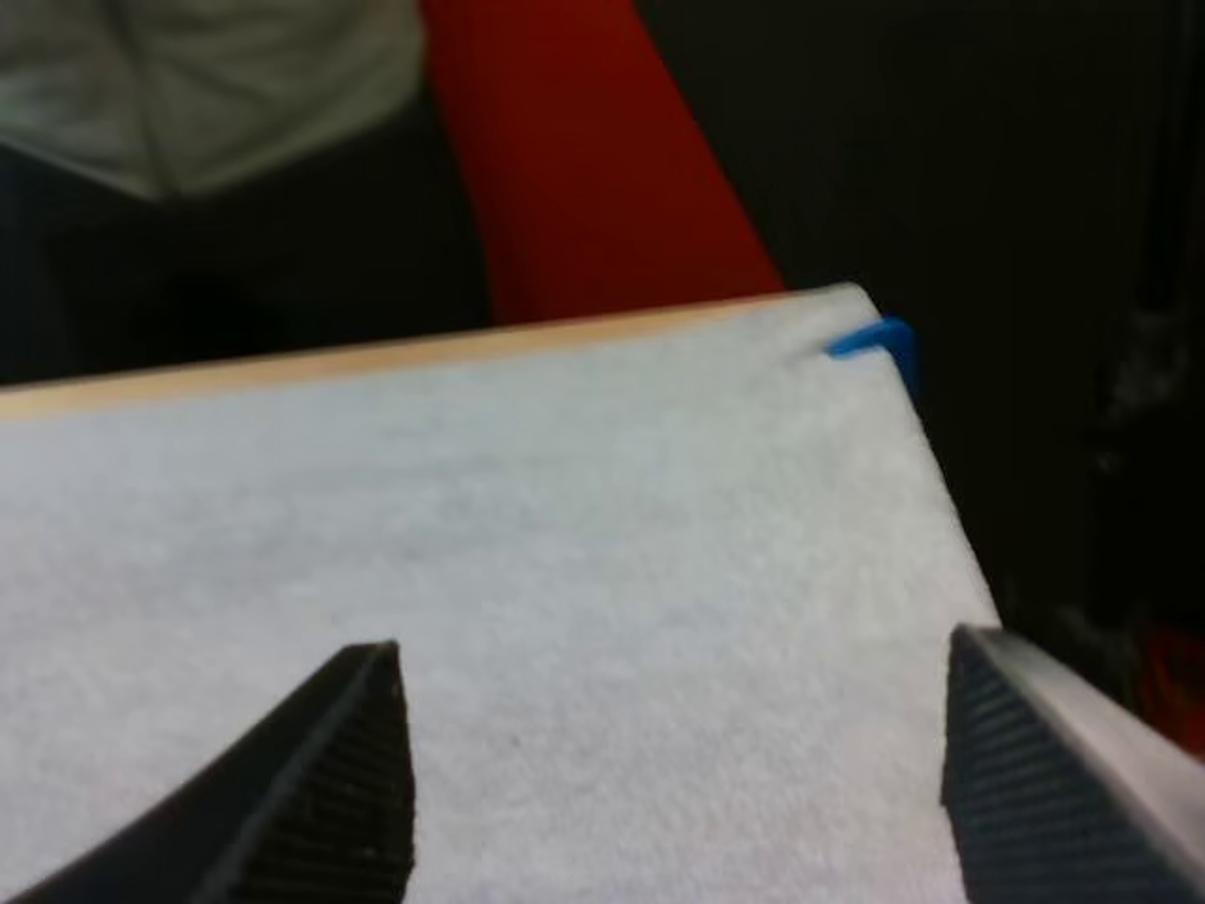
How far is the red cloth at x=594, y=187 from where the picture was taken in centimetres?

It's 94.7 cm away.

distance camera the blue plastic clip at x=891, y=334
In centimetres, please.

Maybe 73.3 cm.

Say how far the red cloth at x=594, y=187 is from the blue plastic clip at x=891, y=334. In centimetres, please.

32.4 cm or so.

